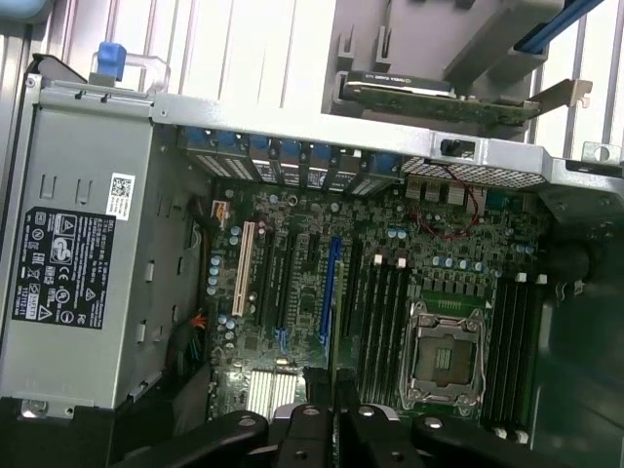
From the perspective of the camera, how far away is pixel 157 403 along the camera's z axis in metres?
0.238

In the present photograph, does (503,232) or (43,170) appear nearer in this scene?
(43,170)

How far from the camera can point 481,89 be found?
385mm

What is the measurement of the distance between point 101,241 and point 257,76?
0.243 m

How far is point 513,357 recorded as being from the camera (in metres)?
0.364

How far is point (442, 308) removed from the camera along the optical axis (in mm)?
364

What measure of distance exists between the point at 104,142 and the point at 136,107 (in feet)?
0.089

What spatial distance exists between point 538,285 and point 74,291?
0.382m

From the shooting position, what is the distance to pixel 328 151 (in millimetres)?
246

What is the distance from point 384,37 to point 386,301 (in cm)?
25.1

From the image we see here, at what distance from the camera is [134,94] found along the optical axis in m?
0.214

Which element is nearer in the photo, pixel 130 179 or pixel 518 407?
pixel 130 179

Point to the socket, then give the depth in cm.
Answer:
(444,357), 36.1 cm

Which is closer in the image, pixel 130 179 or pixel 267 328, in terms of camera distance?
pixel 130 179

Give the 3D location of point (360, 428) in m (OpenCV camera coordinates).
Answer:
(0.013, 0.049, 0.098)

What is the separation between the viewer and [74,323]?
0.212 metres

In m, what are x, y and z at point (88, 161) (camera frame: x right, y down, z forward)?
(-0.125, -0.043, 0.214)

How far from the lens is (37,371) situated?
21.2 centimetres
